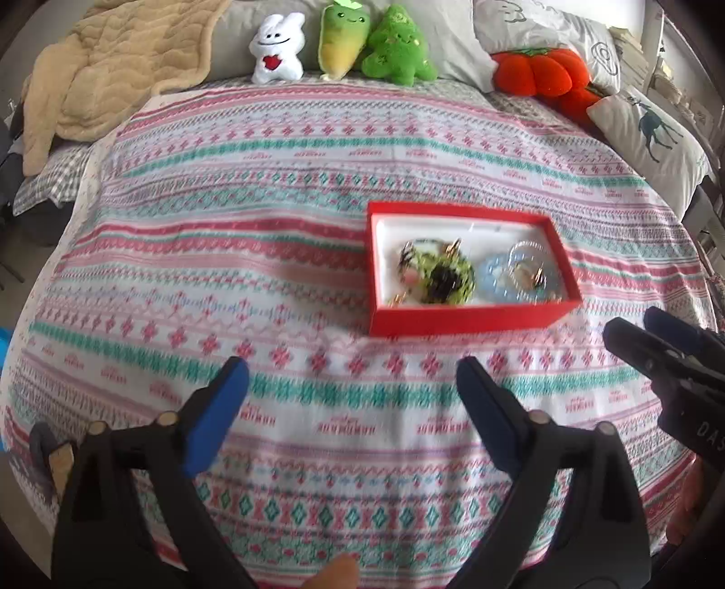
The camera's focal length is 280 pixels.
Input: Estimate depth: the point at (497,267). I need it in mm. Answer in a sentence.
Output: Looking through the camera, the point at (497,267) is about 201 mm away.
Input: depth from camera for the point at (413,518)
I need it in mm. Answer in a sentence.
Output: From the viewpoint of this photo, the point at (413,518) is 133 mm away.
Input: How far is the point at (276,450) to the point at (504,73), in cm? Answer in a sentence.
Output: The actual distance between the point at (276,450) and the point at (504,73) is close to 89.7 cm.
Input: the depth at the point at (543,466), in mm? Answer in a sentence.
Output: Along the camera's viewing axis, the point at (543,466) is 46 mm out.
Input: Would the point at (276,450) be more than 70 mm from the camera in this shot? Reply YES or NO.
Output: YES
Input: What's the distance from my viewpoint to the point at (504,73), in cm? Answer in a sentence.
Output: From where the picture was taken, the point at (504,73) is about 50.1 cm away.
